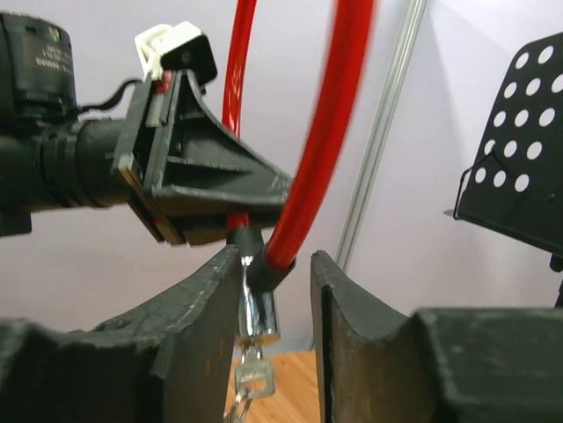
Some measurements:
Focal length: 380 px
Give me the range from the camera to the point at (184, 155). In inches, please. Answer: 8.8 in.
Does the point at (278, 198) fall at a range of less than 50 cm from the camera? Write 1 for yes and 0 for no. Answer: 1
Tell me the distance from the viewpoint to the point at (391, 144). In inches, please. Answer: 35.9 in.
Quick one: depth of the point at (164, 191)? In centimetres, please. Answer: 19.6 cm.
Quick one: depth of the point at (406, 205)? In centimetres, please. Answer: 85.0 cm.
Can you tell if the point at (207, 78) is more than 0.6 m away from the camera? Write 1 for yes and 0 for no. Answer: 0
